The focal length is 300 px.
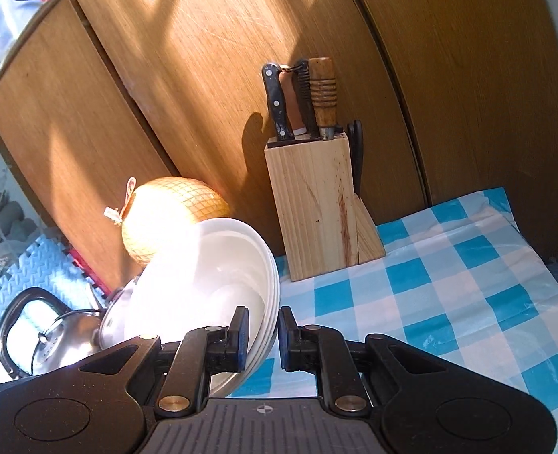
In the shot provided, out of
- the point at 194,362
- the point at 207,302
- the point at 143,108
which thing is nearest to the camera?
the point at 194,362

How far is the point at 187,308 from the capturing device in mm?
185

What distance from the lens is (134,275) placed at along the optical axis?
0.648 metres

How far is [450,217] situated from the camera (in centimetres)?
44.2

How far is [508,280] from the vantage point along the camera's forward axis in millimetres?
294

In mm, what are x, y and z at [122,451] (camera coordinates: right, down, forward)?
(-27, 39, 35)

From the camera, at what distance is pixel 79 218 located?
57.1cm

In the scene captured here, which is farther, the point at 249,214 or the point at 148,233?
the point at 249,214

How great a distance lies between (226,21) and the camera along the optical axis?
351 millimetres

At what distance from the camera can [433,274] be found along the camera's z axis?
1.209 feet

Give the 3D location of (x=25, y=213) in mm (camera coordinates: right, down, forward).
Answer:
(-1005, -72, 872)

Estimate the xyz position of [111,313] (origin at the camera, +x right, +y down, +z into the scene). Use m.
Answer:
(-0.296, 0.151, 0.453)

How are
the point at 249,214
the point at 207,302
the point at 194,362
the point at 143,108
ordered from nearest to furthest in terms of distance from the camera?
the point at 194,362 → the point at 207,302 → the point at 143,108 → the point at 249,214

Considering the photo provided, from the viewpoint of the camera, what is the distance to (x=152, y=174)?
502 mm

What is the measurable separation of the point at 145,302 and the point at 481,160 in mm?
528

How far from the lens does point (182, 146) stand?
0.458 meters

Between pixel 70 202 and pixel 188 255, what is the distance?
550 millimetres

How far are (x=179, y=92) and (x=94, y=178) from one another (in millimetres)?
265

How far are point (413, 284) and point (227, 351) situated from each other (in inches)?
13.78

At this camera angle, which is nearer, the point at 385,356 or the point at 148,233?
the point at 385,356

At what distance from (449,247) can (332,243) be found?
18.3 centimetres

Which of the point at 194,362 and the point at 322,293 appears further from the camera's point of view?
the point at 322,293

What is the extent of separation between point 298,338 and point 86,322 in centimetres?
53.0
